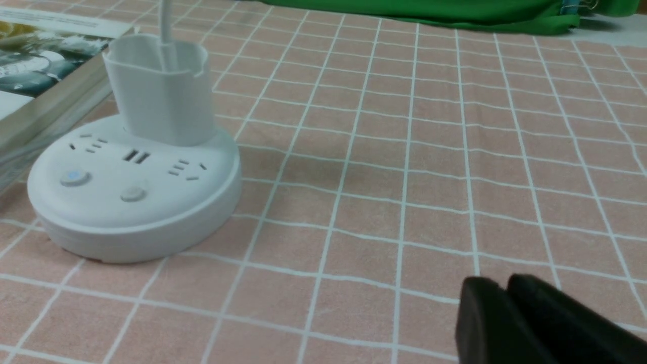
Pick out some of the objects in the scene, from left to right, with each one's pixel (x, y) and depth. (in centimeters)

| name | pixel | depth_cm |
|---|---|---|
| magazine | [50, 62] | 38.5 |
| white electric toothbrush charger | [153, 179] | 29.6 |

